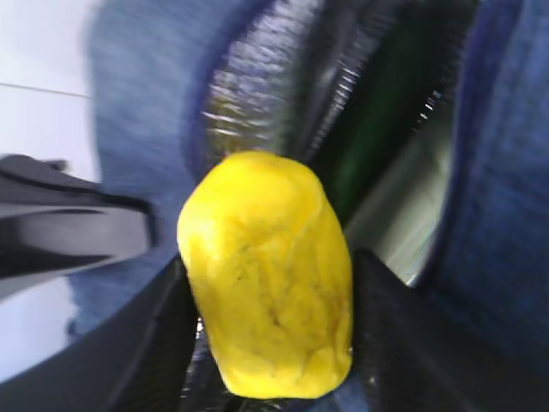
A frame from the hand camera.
point-to-point distance pixel (352, 314)–the lemon at (268, 275) ... 0.028 metres
the lemon at (268, 275) camera distance ... 0.099 metres
measured depth of pixel (117, 378) ... 0.064 metres
